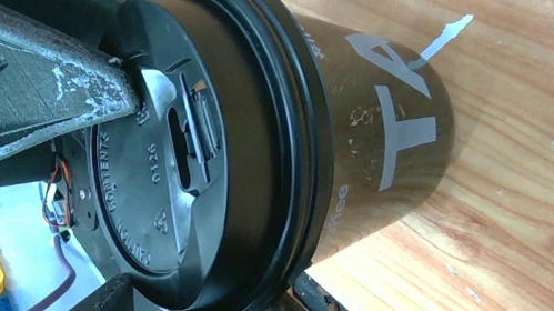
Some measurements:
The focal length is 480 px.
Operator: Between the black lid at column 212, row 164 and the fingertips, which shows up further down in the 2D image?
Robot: The fingertips.
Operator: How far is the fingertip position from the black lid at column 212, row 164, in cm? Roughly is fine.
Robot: 6 centimetres.
